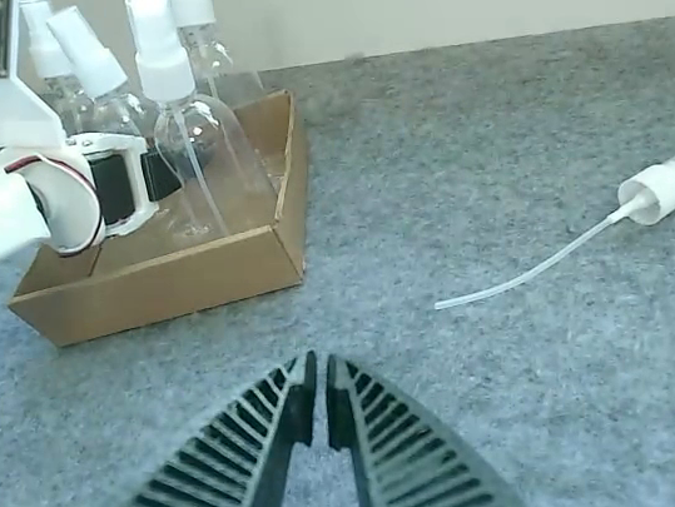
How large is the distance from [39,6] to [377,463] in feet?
1.053

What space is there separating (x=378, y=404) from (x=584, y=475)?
0.114 metres

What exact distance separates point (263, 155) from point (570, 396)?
0.848 ft

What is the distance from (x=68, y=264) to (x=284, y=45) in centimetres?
26.1

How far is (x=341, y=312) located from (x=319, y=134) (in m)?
0.175

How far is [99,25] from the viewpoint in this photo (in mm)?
551

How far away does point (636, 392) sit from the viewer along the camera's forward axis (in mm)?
197

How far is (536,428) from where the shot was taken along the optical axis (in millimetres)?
201

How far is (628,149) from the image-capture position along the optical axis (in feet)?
0.943

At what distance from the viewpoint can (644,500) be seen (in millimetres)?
173

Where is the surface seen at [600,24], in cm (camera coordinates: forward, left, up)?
(38.2, -18.0, 15.7)

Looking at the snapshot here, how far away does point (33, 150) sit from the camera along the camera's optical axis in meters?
0.267

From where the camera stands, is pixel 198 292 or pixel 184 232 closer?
pixel 198 292

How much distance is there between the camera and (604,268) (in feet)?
0.788

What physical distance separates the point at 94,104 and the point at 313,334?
0.638 ft

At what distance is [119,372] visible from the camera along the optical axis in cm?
29.6

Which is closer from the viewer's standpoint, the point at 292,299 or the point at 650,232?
the point at 650,232

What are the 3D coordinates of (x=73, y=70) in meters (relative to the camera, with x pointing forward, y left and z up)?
(0.325, 0.148, 0.103)

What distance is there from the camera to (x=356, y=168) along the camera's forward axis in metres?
0.359

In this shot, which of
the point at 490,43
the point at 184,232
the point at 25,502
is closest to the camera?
the point at 25,502

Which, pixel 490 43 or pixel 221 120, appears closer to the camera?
pixel 221 120

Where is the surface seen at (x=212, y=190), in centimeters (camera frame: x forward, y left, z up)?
(29.9, 6.6, 3.3)

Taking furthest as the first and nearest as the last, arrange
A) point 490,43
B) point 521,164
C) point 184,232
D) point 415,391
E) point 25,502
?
1. point 490,43
2. point 184,232
3. point 521,164
4. point 25,502
5. point 415,391
